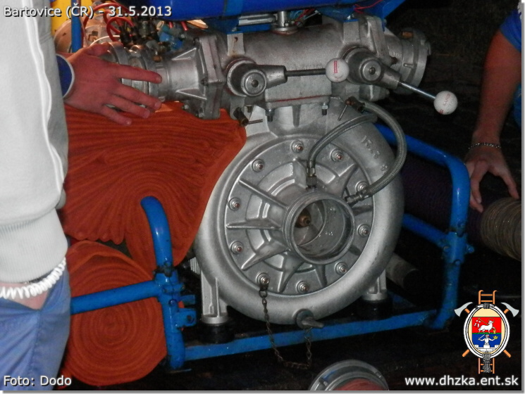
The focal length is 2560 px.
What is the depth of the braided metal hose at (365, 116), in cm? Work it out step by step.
Edge pixels: (371, 102), (308, 188)
Physical size: about 19.7 cm
Apparent size = sqrt((371 - 308)^2 + (188 - 102)^2) = 107 px
Depth = focal length * physical size / apparent size = 2560 * 19.7 / 107 = 471.3 cm
